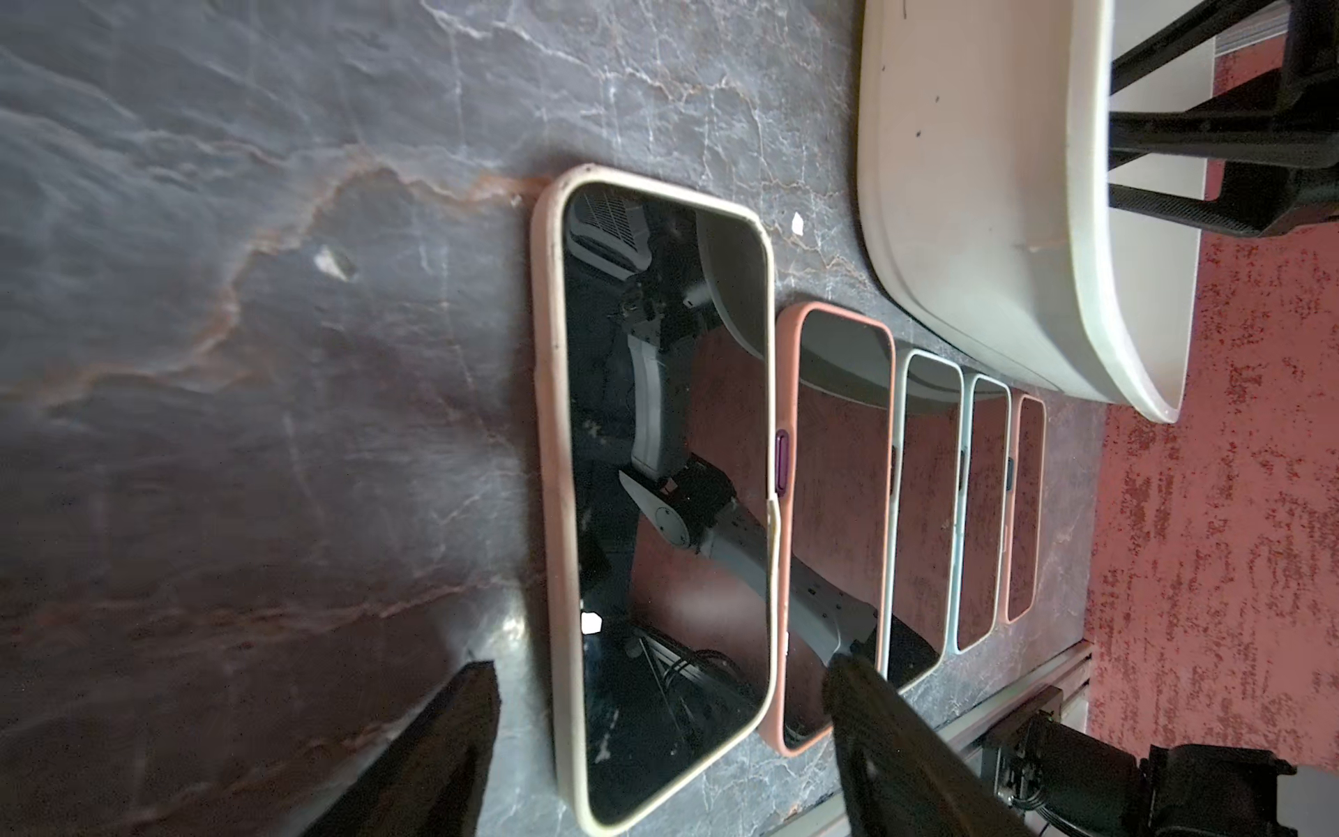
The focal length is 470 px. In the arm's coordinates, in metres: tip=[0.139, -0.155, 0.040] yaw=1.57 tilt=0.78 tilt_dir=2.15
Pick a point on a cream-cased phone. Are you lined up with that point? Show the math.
Cream-cased phone: at (651, 471)
Spot straight below the gripper: (600, 631)
Gap right in the image ≈ 0.016 m
Gap up in the image ≈ 0.034 m
Image right, in the arm's axes = (cos(yaw), sin(yaw)) = (cos(1.57), sin(1.57)) = (0.001, 1.000)
Image up, in the arm's axes = (-sin(yaw), cos(yaw)) = (-1.000, 0.001)
Move = gap right × image right + gap up × image up = 0.016 × (0.001, 1.000) + 0.034 × (-1.000, 0.001) = (-0.034, 0.016) m
Target = tip + move = (0.139, -0.155) + (-0.034, 0.016) = (0.105, -0.139) m
Length of the move = √((-0.034)² + 0.016²) = 0.038 m
Lined up (within 0.02 m)? 0.038 ≥ 0.02, so no
